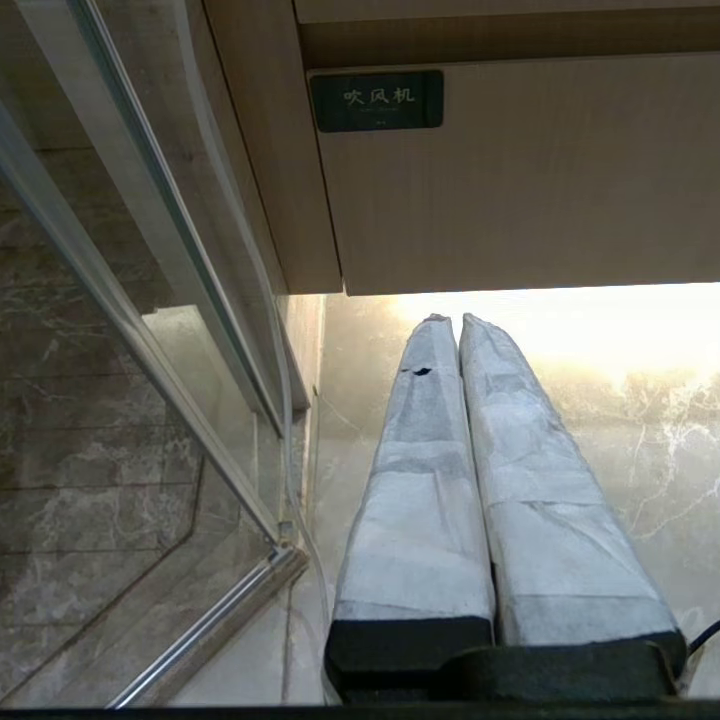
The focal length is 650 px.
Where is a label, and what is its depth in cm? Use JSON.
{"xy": [379, 100], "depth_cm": 46.1}
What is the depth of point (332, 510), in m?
0.71
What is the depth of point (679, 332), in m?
0.77
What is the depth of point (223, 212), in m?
0.48
